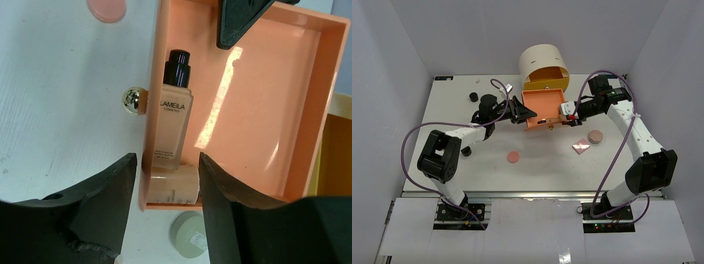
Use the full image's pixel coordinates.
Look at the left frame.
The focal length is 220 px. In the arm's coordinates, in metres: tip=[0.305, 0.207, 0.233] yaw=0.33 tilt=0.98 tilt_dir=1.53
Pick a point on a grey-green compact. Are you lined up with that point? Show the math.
Grey-green compact: at (190, 242)
Going straight down, the gripper lands at: (155, 156)
Offset right in the image: about 0.138 m
Offset up in the image: about -0.172 m
Image right, in the arm's axes = (cos(yaw), sin(yaw)) = (cos(0.33), sin(0.33)) = (0.946, 0.324)
Image up, in the arm's axes = (-sin(yaw), cos(yaw)) = (-0.324, 0.946)
Move = offset right * image right + offset up * image up = 0.138 * (0.946, 0.324) + (-0.172) * (-0.324, 0.946) = (0.186, -0.118) m
Goal = tip + move = (0.305, 0.207) + (0.186, -0.118) = (0.491, 0.089) m
Distance to move = sqrt(0.186^2 + (-0.118)^2) = 0.220 m
Lined up (within 0.02 m)? 0.220 >= 0.02, so no
